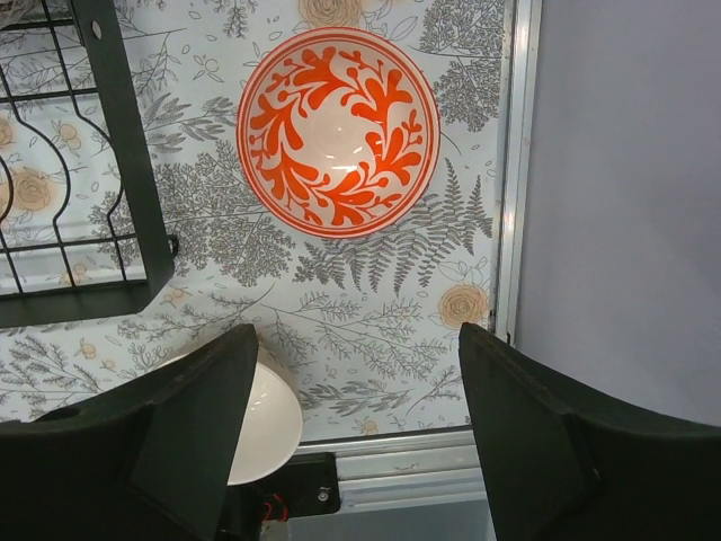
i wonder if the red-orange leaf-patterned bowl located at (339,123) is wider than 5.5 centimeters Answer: Yes.
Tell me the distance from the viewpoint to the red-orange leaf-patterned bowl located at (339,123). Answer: Around 28.7 centimeters.
